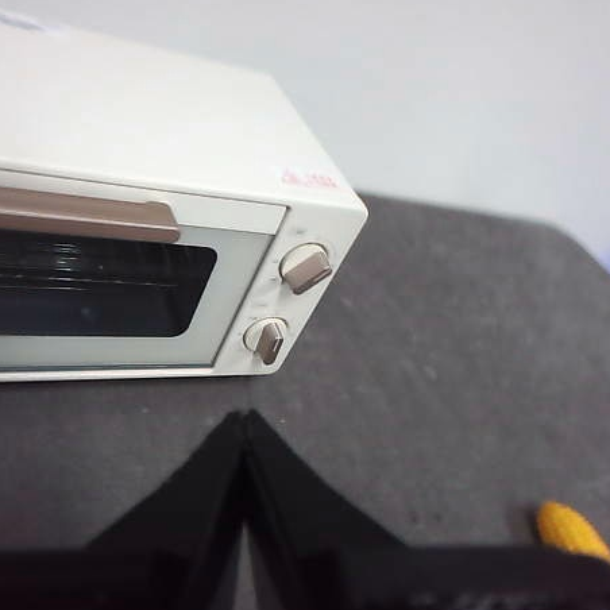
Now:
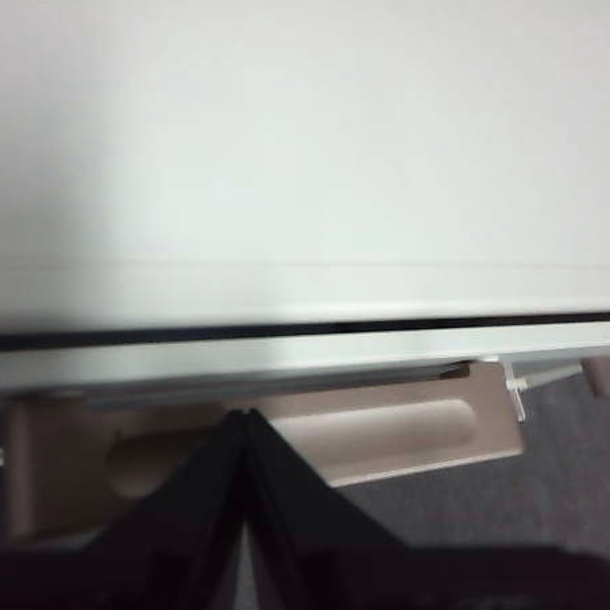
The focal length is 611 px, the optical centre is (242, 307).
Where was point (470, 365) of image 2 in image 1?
[146, 218]
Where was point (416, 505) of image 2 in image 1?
hidden
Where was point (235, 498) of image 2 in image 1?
on the gripper
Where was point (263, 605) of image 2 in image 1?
on the gripper
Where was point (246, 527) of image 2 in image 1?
on the gripper
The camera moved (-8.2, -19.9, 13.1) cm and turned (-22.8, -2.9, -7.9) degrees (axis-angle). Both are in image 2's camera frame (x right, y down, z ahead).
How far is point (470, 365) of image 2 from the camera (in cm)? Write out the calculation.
In image 1: (146, 218)
Lens distortion: small
With the camera's turn undone = (146, 218) rotated by (22.8, 2.9, 7.9) degrees = (199, -72)
Shift in y = -72 - 365 = -437 px
Pixels from centre = -72 - 307 = -379 px
Depth = (focal length * move down - pixels from centre * move ahead) / shift = (611 * (-19.9) - (-379) * 13.1) / (-437) = (-12158.9 - (-4964.9)) / (-437) = -7194 / (-437) = 16.5 cm
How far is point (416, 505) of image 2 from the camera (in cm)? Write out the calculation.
In image 1: hidden, so can't triangulate
Estimated depth ~ 36.4 cm
